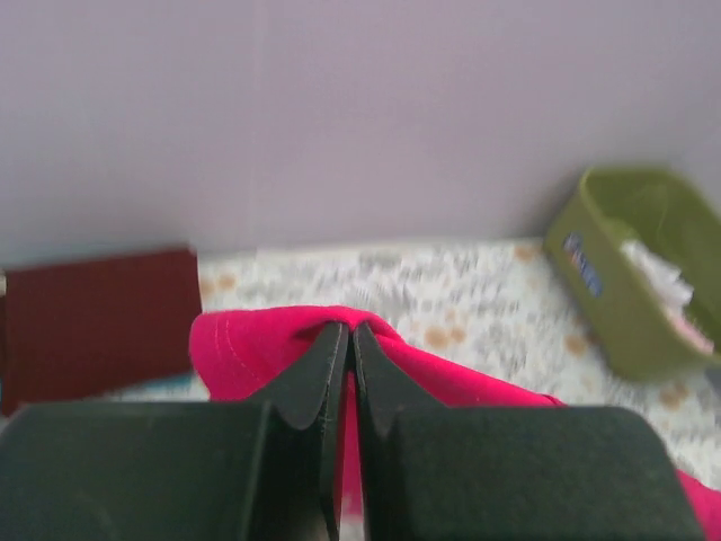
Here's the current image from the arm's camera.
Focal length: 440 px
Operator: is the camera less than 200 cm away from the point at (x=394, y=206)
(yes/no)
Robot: yes
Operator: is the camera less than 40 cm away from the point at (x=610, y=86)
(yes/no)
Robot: no
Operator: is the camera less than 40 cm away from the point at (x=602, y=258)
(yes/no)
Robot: no
